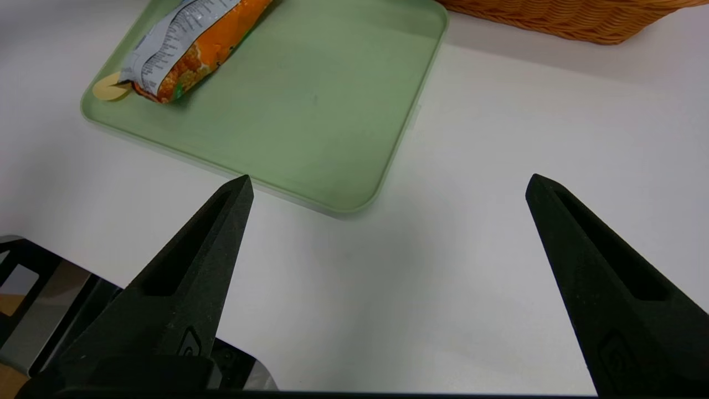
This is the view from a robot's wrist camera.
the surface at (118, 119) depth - 41cm
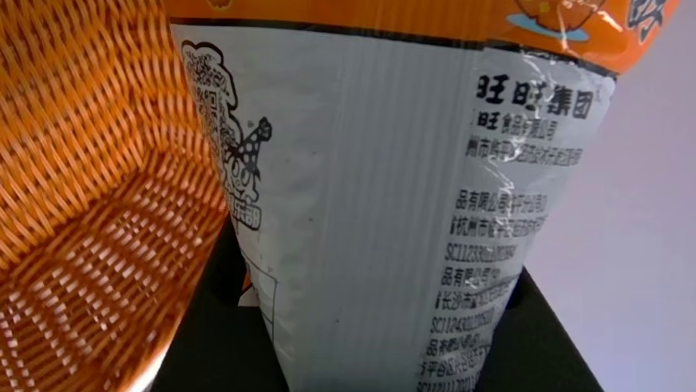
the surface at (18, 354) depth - 21cm
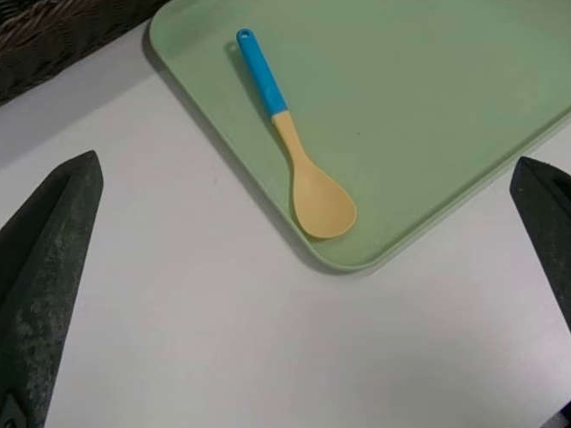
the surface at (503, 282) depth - 39cm
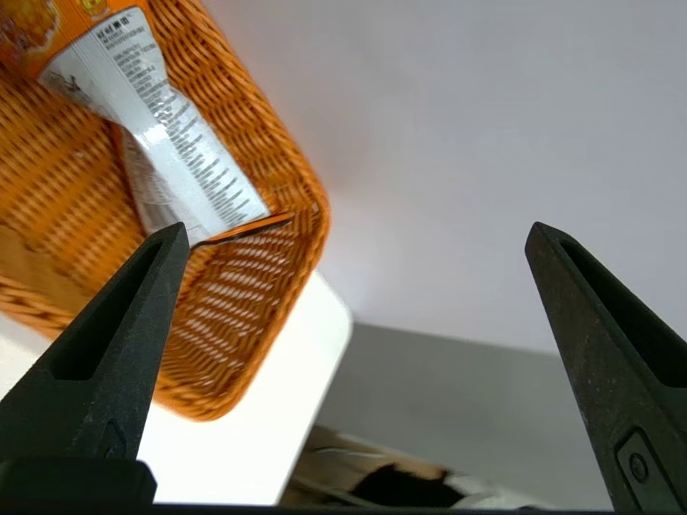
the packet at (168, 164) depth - 26cm
